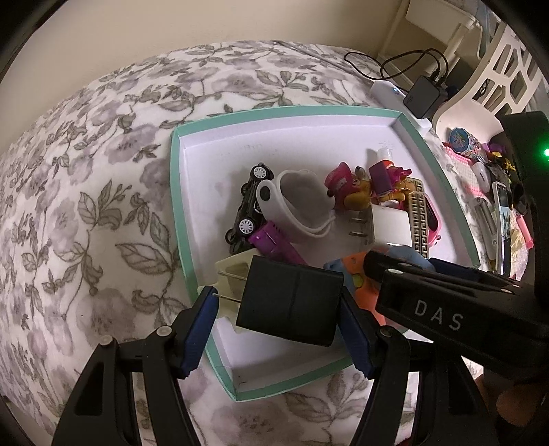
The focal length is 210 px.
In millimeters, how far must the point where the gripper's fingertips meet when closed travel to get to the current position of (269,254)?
24

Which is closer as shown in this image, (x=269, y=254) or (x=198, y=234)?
(x=269, y=254)

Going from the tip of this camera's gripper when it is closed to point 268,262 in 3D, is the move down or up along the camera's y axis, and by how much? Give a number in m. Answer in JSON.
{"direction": "up", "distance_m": 0.021}

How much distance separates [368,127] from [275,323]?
0.26 meters

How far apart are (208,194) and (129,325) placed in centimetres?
13.8

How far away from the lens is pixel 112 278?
0.15 meters

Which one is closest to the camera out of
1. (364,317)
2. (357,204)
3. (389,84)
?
(364,317)

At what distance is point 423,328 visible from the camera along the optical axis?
60mm

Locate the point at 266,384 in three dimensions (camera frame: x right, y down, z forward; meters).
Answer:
(-0.005, 0.109, 0.127)

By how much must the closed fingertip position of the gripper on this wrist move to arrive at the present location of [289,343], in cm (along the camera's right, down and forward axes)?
(1.2, 4.9, 1.8)

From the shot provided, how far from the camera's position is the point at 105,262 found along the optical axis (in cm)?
15.1

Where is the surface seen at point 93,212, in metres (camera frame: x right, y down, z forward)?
(-0.191, -0.025, 0.163)

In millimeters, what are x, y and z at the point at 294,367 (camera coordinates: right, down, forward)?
(17, 104, 143)

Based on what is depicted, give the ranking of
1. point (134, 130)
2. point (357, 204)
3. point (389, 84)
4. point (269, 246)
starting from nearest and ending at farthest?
point (269, 246) < point (357, 204) < point (134, 130) < point (389, 84)

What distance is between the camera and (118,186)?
17.5 cm

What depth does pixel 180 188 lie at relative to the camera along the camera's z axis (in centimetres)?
16.7

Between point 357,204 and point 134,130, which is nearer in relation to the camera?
point 357,204

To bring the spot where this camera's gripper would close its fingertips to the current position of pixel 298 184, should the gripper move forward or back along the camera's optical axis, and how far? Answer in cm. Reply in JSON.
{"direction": "forward", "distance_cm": 2.1}

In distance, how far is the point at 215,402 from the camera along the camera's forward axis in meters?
0.13

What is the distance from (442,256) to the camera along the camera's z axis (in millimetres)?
189

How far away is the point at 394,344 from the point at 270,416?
0.438 ft

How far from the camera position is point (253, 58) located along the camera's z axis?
0.27m

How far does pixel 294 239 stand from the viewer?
145 millimetres

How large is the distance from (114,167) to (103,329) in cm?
17.4

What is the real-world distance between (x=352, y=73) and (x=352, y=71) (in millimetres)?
12
